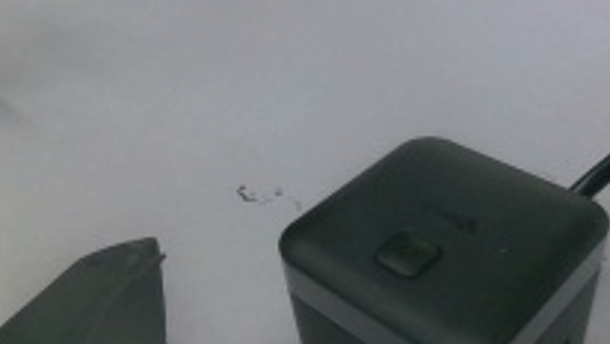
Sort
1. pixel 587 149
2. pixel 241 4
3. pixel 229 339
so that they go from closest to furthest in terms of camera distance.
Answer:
pixel 229 339 → pixel 587 149 → pixel 241 4

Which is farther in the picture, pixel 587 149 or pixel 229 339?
pixel 587 149

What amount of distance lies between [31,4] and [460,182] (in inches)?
15.55

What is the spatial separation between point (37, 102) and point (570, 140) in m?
0.262

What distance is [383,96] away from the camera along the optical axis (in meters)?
0.305

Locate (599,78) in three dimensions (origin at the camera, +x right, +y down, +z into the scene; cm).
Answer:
(13.6, -4.3, 29.1)

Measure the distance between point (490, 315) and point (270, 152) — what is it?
0.171 meters

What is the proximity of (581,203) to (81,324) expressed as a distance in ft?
0.366

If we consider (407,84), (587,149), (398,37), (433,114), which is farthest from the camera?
(398,37)

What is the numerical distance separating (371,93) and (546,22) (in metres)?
0.112

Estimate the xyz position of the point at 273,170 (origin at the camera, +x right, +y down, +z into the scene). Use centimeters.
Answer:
(-1.2, 0.0, 26.9)

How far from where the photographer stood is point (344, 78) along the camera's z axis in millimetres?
323

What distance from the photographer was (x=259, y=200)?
0.255 metres

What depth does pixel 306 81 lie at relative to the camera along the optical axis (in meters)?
0.325

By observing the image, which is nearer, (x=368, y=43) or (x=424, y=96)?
(x=424, y=96)

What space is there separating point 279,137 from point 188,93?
6.8cm

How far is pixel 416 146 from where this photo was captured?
16.9 centimetres

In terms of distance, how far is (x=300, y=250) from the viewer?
145 millimetres

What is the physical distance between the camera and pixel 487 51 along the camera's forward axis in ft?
1.070

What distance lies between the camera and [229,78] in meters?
0.339

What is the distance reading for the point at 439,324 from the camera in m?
0.121

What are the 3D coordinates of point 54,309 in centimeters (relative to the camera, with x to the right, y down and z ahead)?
(-3.0, 1.7, 8.0)

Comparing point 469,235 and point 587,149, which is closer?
point 469,235
